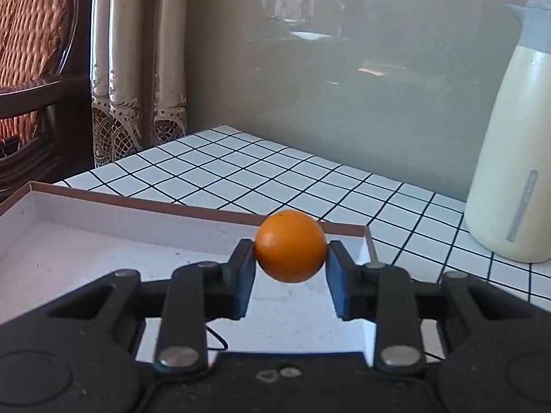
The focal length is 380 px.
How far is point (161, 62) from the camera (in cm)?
63.3
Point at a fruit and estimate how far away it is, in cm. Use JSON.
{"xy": [290, 241], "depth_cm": 13.7}
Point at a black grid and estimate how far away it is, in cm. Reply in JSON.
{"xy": [276, 175], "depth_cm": 50.2}
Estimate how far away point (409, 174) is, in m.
0.535
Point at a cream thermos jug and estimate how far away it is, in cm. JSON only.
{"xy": [537, 155], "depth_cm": 31.1}
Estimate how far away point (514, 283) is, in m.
0.317
